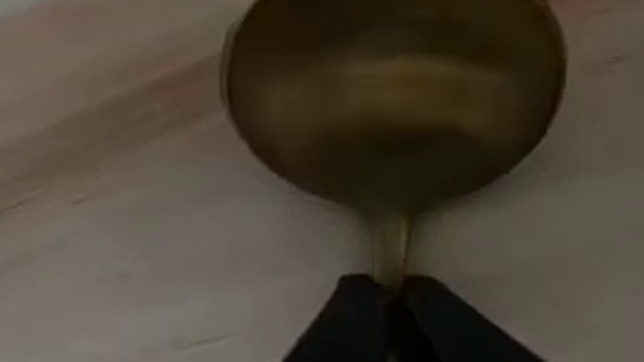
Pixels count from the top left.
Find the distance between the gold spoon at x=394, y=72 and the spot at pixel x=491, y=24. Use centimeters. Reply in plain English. In the real scene, the gold spoon at x=394, y=72 and the spot at pixel x=491, y=24 are separated by 1.2 cm, point to point.
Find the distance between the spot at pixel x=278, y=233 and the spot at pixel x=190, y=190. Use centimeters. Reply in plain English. In the real scene, the spot at pixel x=278, y=233 and the spot at pixel x=190, y=190 are separated by 1.3 cm, point to point.
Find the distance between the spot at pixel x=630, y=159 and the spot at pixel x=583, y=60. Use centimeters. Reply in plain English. In the real scene, the spot at pixel x=630, y=159 and the spot at pixel x=583, y=60 are separated by 1.4 cm, point to point.
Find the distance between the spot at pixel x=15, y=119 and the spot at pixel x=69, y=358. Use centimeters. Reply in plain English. In the real scene, the spot at pixel x=15, y=119 and the spot at pixel x=69, y=358 are separated by 3.7 cm, point to point.
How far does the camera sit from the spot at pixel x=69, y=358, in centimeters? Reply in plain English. From the viewpoint of this photo, the spot at pixel x=69, y=358 is 11.6 cm away.
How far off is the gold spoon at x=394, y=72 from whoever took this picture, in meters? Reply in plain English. The gold spoon at x=394, y=72 appears at a camera distance of 0.090 m.
